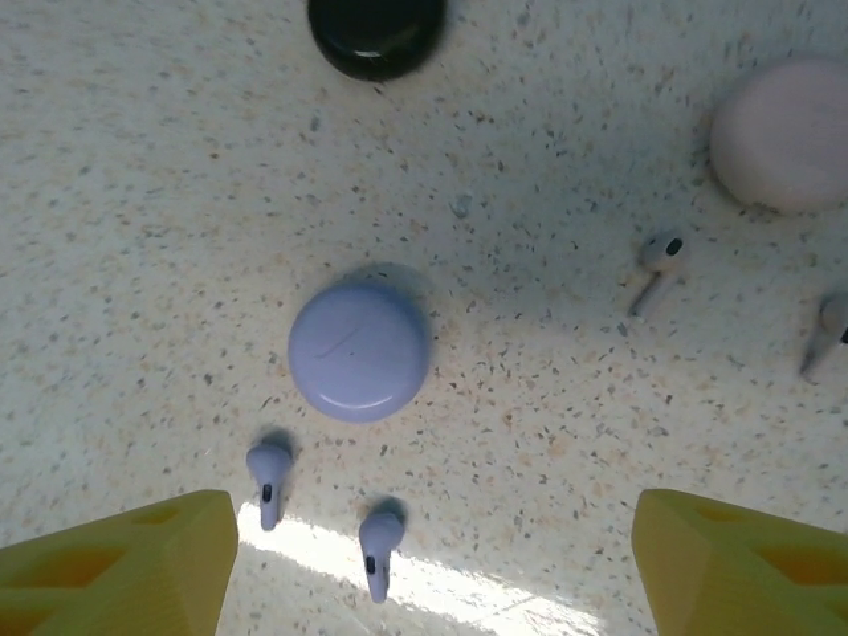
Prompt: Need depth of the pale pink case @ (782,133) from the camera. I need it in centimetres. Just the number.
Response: 16

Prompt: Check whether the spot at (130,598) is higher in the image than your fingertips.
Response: no

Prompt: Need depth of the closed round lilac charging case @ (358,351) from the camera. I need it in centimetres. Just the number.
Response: 17

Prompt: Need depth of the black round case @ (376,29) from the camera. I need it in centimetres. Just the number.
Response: 17

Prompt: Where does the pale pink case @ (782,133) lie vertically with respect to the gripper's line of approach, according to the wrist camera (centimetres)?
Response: 5 up

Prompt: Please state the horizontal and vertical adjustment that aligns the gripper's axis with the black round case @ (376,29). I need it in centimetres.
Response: 2 left, 8 up

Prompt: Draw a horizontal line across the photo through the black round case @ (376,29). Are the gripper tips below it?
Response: yes

